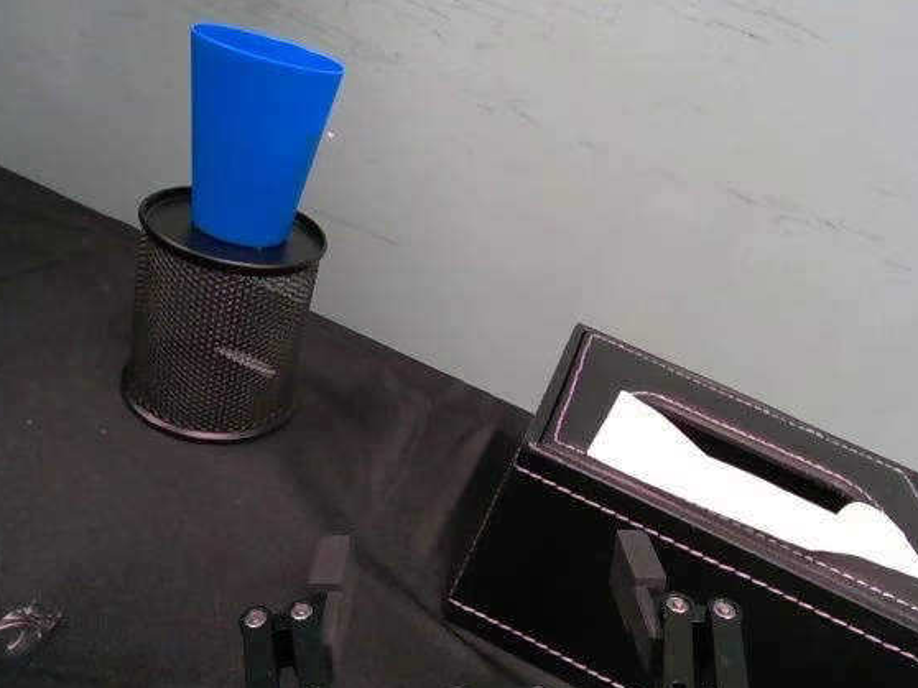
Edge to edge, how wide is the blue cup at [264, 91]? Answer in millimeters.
Roughly 50 millimeters

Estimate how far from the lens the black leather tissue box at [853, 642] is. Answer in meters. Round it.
Roughly 0.21 meters

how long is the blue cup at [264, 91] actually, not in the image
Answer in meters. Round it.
Roughly 0.09 meters

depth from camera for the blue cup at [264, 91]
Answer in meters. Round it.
Roughly 0.25 meters

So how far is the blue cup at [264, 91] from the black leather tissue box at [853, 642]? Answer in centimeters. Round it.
Roughly 29 centimeters

